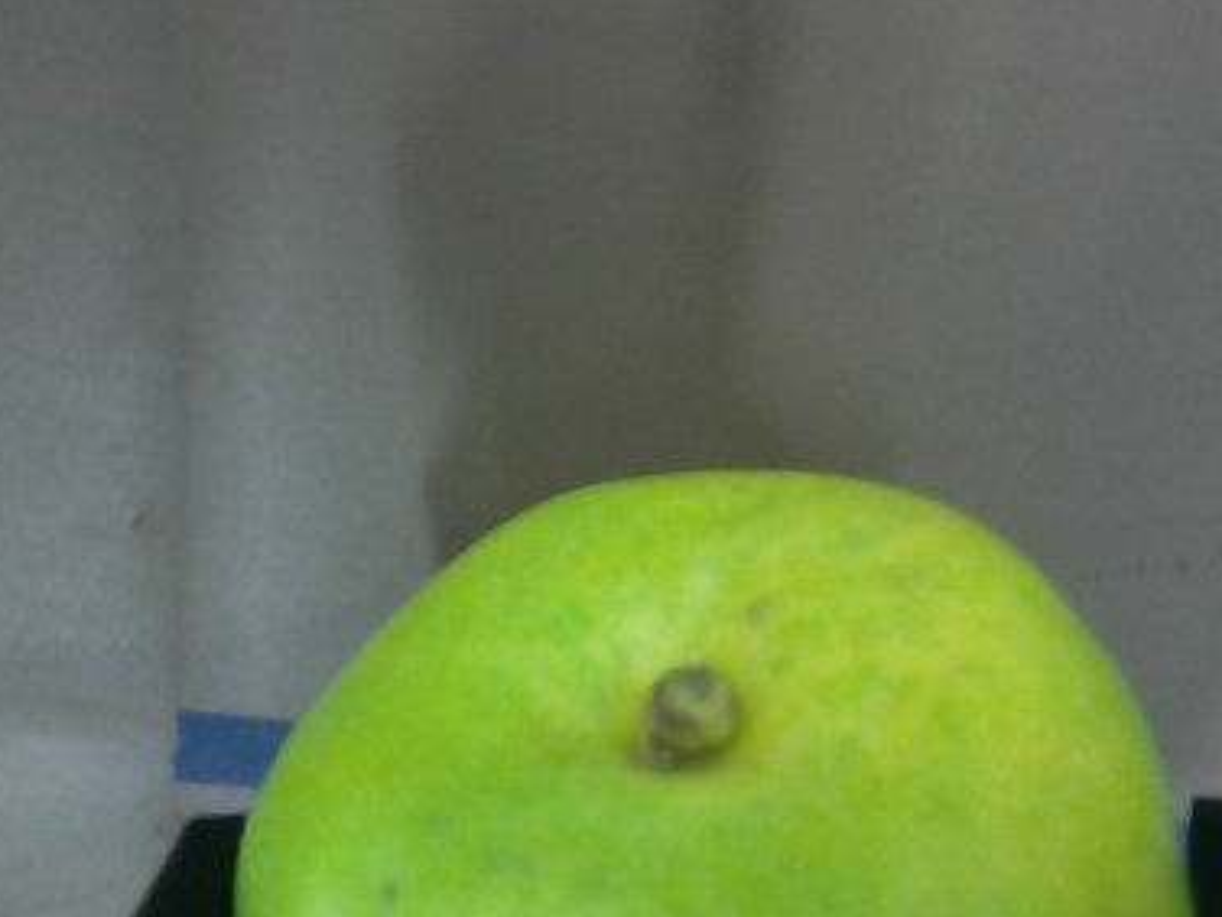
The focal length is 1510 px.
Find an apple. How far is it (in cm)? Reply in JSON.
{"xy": [716, 814], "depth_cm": 12.0}
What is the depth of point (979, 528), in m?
0.155
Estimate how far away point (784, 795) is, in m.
0.121
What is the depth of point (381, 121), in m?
0.151
